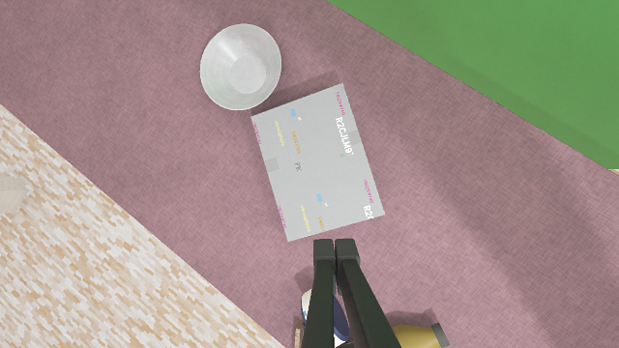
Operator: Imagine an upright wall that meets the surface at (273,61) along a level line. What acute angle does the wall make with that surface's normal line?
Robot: 43°
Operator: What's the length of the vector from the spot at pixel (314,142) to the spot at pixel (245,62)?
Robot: 8.1 in
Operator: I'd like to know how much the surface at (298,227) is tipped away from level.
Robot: 0°
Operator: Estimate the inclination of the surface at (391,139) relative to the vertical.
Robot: 90°
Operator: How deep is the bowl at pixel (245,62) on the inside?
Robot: 1.3 in
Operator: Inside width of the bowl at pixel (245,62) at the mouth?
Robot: 5.5 in
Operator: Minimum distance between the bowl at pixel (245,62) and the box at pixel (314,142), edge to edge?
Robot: 0.7 in
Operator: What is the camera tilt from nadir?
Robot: 10°
